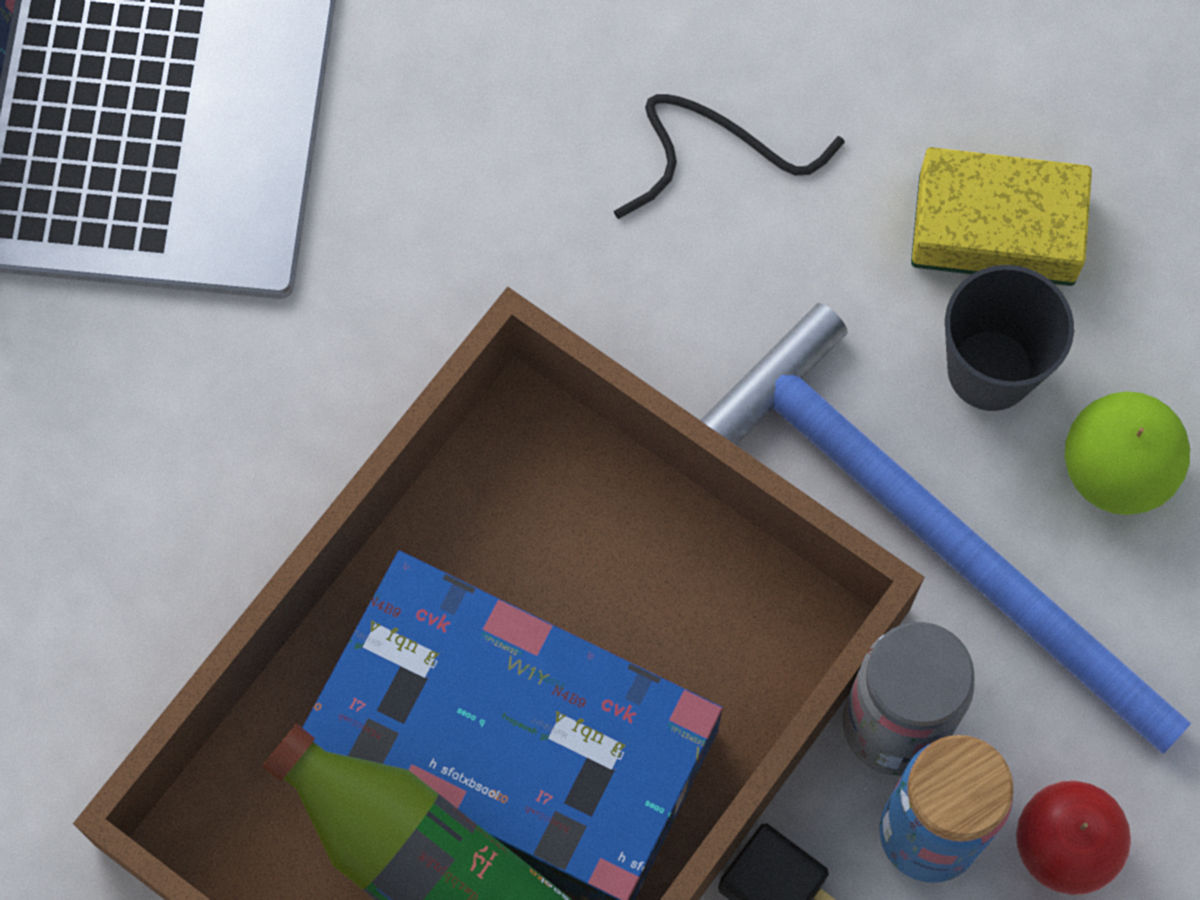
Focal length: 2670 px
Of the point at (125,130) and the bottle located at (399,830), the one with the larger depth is the point at (125,130).
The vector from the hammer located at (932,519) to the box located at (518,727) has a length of 1 foot.
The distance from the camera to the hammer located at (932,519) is 5 feet.
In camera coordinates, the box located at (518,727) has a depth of 5 feet.
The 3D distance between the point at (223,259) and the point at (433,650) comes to 1 foot.
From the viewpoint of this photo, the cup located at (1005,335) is 5 feet away.
